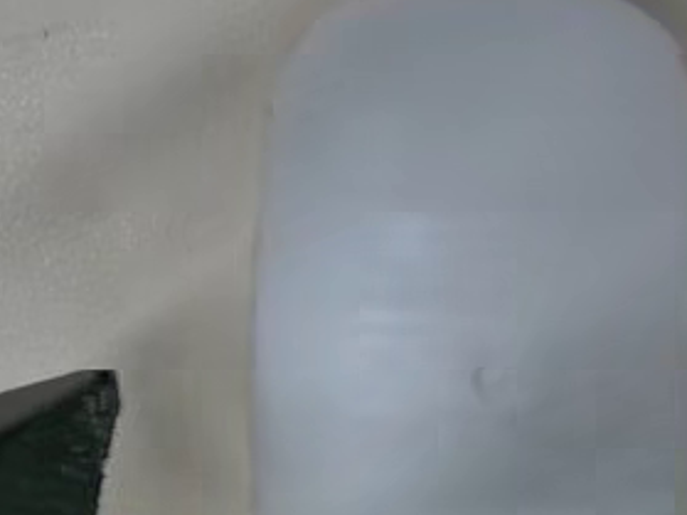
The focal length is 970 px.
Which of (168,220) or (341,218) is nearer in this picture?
(341,218)

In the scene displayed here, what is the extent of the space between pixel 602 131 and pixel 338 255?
0.02m

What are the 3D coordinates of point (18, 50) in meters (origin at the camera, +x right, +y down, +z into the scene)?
(-0.036, -0.023, 0.111)

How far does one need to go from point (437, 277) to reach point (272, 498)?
2.6 cm

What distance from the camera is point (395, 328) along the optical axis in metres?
0.08

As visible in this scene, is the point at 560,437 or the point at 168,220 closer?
the point at 560,437

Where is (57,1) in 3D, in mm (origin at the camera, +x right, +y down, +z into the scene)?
(-32, -28, 110)

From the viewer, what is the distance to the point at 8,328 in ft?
0.37

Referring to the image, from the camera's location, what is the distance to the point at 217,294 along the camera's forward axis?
0.11 metres

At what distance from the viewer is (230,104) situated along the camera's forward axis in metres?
0.11

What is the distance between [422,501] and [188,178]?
0.05 metres

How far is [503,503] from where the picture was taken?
8.0 centimetres

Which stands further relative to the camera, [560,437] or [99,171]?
[99,171]

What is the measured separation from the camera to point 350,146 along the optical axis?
0.269 feet

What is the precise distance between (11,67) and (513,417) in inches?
2.73

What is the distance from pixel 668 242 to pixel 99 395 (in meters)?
0.06

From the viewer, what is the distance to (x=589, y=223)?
81 mm

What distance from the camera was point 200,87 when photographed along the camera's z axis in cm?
11.0

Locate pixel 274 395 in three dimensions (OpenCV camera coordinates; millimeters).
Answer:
(-6, 12, 85)

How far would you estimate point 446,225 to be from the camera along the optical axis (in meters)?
0.08
